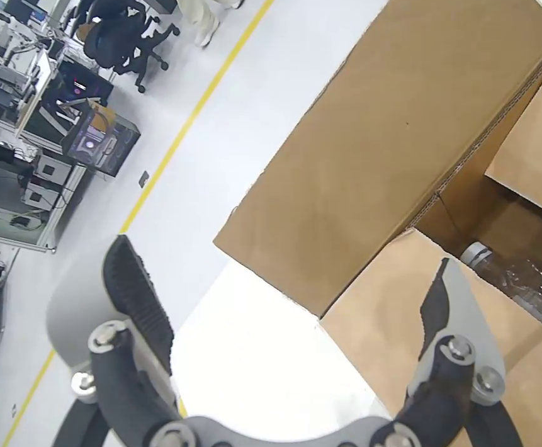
dist the spot at pixel <128, 86> to the spot at pixel <286, 133> (feet)? A rough figure will do.
Answer: 8
How far away does the spot at pixel <120, 144> sit from the point where this was shot (feet)? A rough figure will do.
Answer: 8
What distance separates the spot at pixel <128, 86> from the camera (feet)? A rough figure will do.
Answer: 10
Distance of the spot at pixel <53, 82> from the lens (feet)? A rough figure will do.
Answer: 9
is the spot at pixel <206, 169> further away than 3 feet from cam
Reply YES or NO.
Answer: YES
Can you tell if the spot at pixel <71, 63> is closer to the camera than the spot at pixel <34, 89>? Reply YES or NO.
Answer: NO
i need the depth for the spot at pixel <286, 133>
Measure in feet. A rough figure will do.
Answer: 5
I need the actual distance from the spot at pixel <53, 82> to the spot at pixel <71, 63>, not the on-screen one. Measure in feet. A rough figure will do.
Answer: 2
